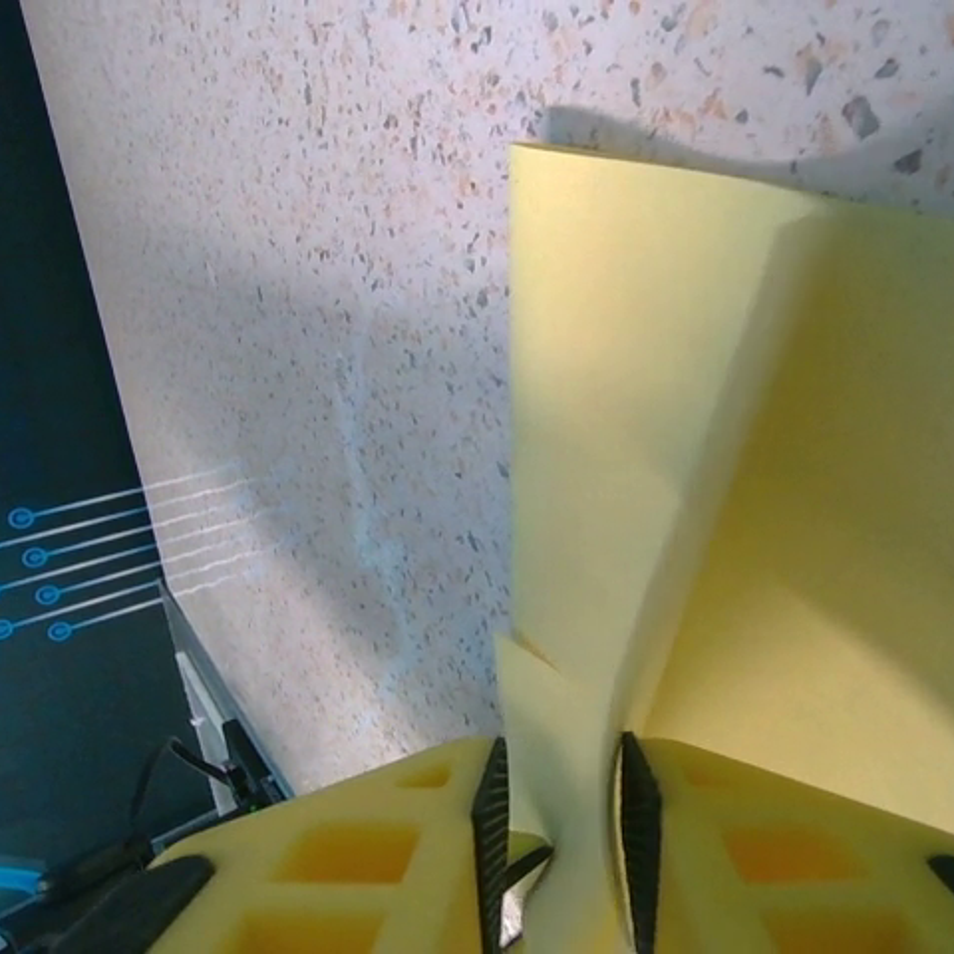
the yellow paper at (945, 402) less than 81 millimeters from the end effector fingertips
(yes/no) yes
